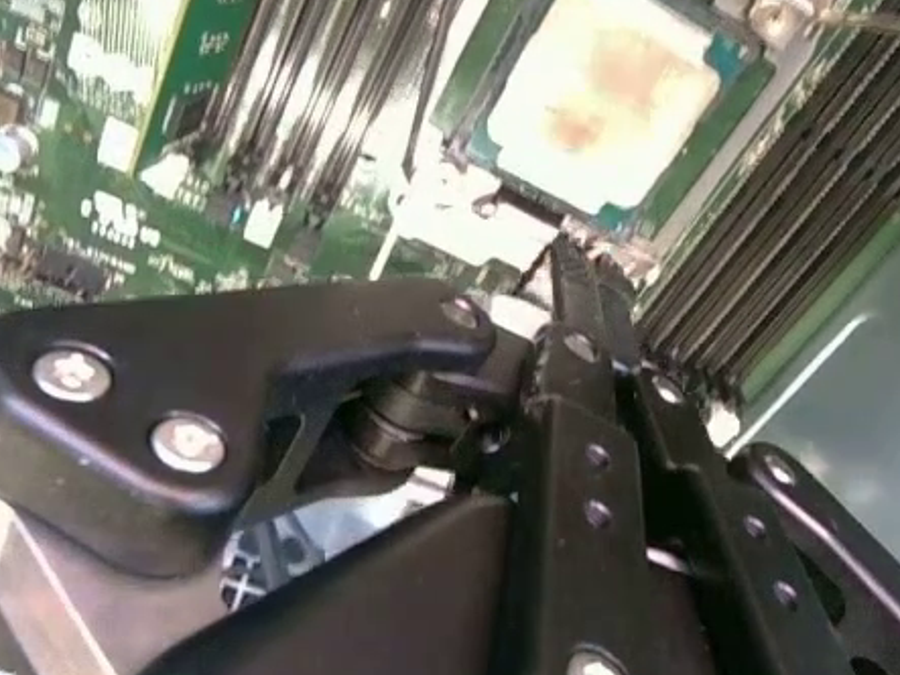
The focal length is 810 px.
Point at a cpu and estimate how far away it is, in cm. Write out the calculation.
Position in the image: (600, 98)
Endpoints: (543, 190), (661, 7)
Span in pixels = √((661 − 543)² + (190 − 7)²) = 218 px
Real span ≈ 4.9 cm
Depth = focal length × real span ÷ span in pixels = 810 × 4.9 ÷ 218 = 18.2 cm
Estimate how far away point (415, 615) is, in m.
0.068
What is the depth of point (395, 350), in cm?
10.1
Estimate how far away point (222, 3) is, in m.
0.159
